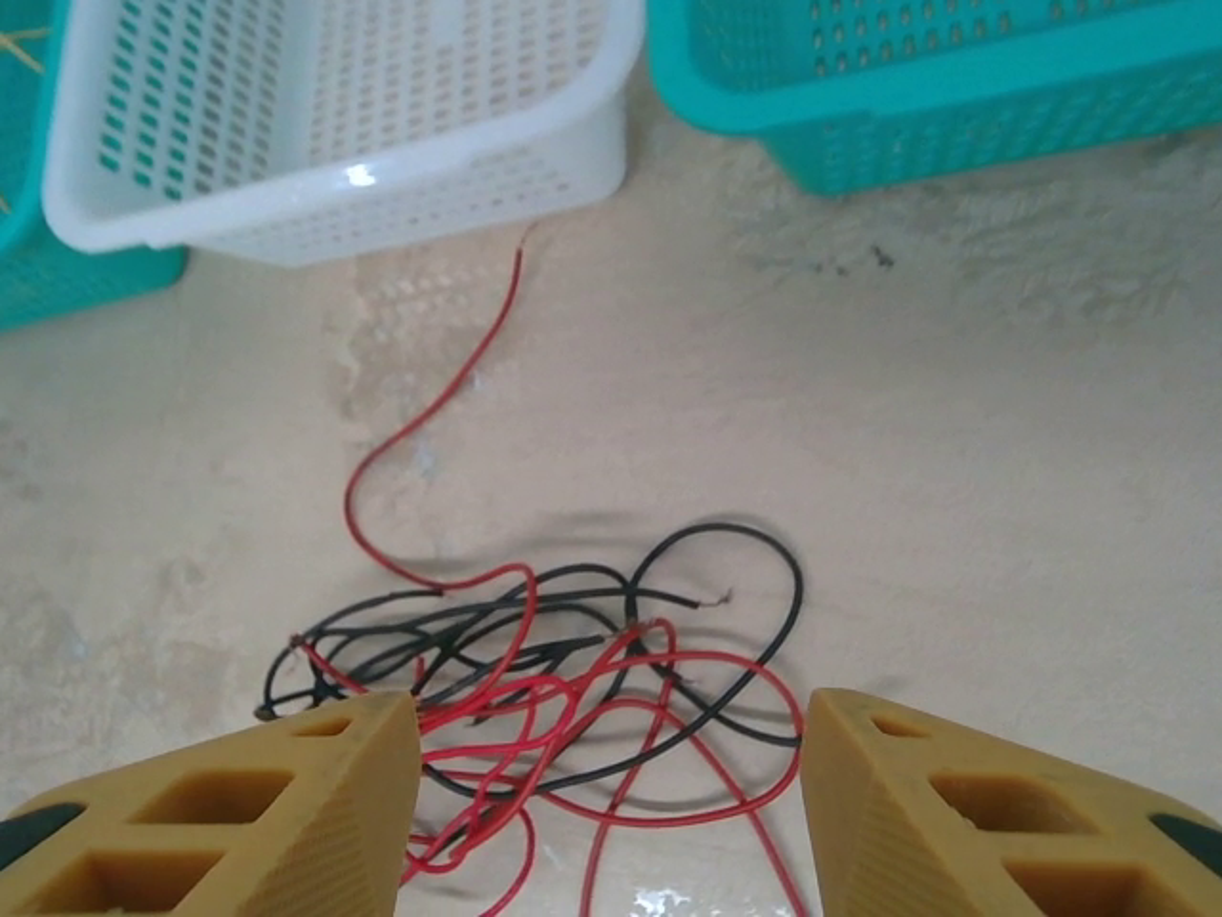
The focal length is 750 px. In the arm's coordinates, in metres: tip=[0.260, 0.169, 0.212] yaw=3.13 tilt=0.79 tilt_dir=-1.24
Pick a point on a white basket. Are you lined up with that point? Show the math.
White basket: at (281, 132)
Where the gripper would land if lowered vertically: (789, 683)
Offset right in the image ≈ -0.253 m
Offset up in the image ≈ 0.285 m
Image right, in the arm's axes = (cos(yaw), sin(yaw)) = (cos(3.13), sin(3.13)) = (-1.000, 0.012)
Image up, in the arm's axes = (-sin(yaw), cos(yaw)) = (-0.012, -1.000)
Move = offset right · image right + offset up · image up = -0.253 · (-1.000, 0.012) + 0.285 · (-0.012, -1.000) = (0.250, -0.288) m
Target = tip + move = (0.260, 0.169) + (0.250, -0.288) = (0.510, -0.119) m
Distance to move = √(0.250² + (-0.288)²) = 0.381 m
Lined up (within 0.02 m)? 0.381 ≥ 0.02, so no
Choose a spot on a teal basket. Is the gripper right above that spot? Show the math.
Teal basket: at (863, 94)
Where the gripper would land if lowered vertically: (789, 683)
Offset right in the image ≈ 0.041 m
Offset up in the image ≈ 0.157 m
Image right, in the arm's axes = (cos(yaw), sin(yaw)) = (cos(3.13), sin(3.13)) = (-1.000, 0.012)
Image up, in the arm's axes = (-sin(yaw), cos(yaw)) = (-0.012, -1.000)
Move = offset right · image right + offset up · image up = 0.041 · (-1.000, 0.012) + 0.157 · (-0.012, -1.000) = (-0.043, -0.157) m
Target = tip + move = (0.260, 0.169) + (-0.043, -0.157) = (0.217, 0.012) m
Distance to move = √((-0.043)² + (-0.157)²) = 0.163 m
Lined up (within 0.02 m)? 0.163 ≥ 0.02, so no
